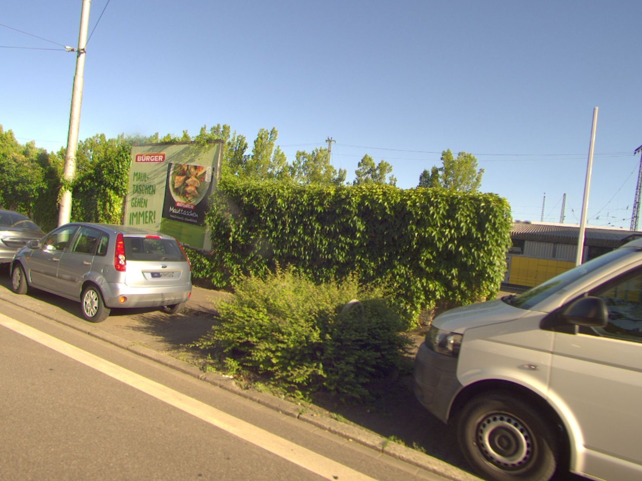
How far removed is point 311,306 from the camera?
4.62 m

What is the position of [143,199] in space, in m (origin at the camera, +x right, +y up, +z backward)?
(-5.03, 1.11, -11.10)

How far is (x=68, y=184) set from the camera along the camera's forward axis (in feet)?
40.2

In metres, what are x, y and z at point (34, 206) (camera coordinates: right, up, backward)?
(-10.26, 1.17, -13.86)

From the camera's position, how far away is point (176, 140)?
10475mm

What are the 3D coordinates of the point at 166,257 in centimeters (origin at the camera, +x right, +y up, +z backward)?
(-255, -26, -643)

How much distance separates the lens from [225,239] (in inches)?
367

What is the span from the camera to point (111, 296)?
5.69 metres

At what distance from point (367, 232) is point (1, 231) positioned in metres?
7.70

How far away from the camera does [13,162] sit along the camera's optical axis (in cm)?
1478

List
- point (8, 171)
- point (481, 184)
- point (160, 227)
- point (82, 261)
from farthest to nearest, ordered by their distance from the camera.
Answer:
point (481, 184) → point (8, 171) → point (160, 227) → point (82, 261)

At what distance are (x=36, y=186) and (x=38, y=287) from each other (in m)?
8.76

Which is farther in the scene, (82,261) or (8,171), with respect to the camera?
(8,171)

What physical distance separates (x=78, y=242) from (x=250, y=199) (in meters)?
3.58

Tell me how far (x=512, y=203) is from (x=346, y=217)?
2876 mm

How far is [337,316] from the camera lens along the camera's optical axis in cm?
467

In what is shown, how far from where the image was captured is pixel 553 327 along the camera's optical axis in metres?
2.86

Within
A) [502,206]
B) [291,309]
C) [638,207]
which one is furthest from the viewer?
[638,207]

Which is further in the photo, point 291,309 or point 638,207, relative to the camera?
point 638,207

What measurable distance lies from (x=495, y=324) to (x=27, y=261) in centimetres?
777

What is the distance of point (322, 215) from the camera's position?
26.6 feet

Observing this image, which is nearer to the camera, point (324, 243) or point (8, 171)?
point (324, 243)

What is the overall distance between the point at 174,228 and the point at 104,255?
178 inches
